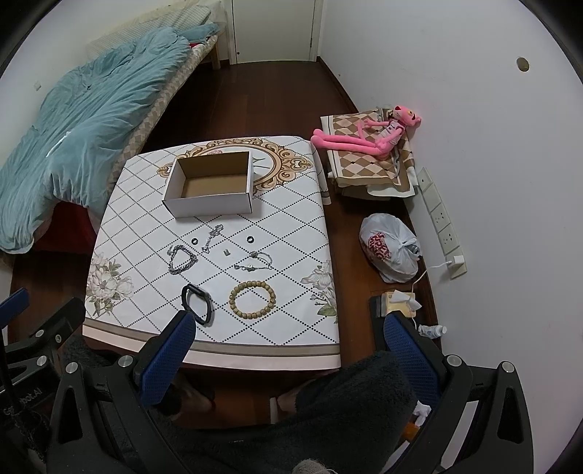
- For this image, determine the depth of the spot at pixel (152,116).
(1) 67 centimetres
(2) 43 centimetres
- 1
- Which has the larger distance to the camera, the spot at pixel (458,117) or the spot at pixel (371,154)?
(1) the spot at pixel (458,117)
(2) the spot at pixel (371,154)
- 2
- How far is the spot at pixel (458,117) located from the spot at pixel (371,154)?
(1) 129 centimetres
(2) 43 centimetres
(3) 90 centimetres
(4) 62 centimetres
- 2
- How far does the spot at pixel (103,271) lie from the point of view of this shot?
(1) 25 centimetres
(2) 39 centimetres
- 2
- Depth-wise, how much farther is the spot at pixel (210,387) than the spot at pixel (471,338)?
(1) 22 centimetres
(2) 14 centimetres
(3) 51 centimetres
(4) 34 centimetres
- 2
